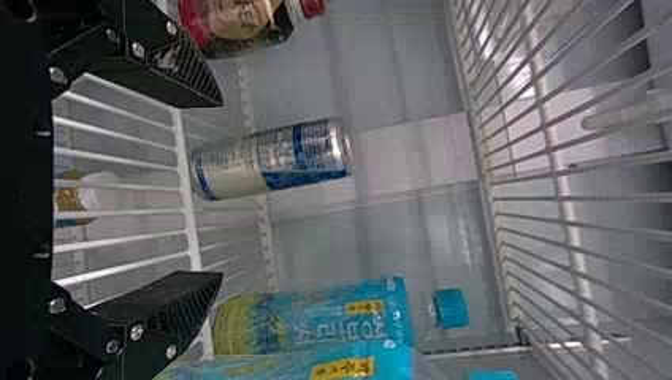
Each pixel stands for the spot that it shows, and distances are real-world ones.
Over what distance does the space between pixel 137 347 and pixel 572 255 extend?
0.254 metres

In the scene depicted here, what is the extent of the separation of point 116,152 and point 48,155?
0.485 m

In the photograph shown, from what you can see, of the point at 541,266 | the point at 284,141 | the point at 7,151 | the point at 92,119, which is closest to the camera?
the point at 7,151

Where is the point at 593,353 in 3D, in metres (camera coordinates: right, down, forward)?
(0.166, 0.109, 0.225)

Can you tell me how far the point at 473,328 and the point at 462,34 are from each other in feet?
1.154

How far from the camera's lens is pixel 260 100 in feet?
1.540

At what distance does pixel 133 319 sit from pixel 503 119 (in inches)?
14.15

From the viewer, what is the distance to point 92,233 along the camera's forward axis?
492 mm

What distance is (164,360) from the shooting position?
0.410 ft

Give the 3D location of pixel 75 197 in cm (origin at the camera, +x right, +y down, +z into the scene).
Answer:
(-24.5, 0.8, 31.5)

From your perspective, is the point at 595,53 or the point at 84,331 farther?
the point at 595,53

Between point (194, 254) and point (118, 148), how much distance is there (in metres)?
0.320

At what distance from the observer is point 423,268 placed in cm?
43.5

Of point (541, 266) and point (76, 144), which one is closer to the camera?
point (541, 266)

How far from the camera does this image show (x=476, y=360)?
0.373 metres

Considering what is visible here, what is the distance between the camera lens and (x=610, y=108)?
1.228 ft

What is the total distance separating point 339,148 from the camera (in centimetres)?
27.0

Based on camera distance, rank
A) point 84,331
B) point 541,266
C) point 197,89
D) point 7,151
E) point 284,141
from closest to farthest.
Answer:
point 7,151 < point 84,331 < point 197,89 < point 284,141 < point 541,266

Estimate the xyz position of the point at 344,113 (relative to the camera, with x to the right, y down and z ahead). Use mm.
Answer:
(4, -99, 454)

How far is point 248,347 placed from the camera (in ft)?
0.885

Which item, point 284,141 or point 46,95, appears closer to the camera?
point 46,95

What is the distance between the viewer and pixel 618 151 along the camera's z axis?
0.384 m

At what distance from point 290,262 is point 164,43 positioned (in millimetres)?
366
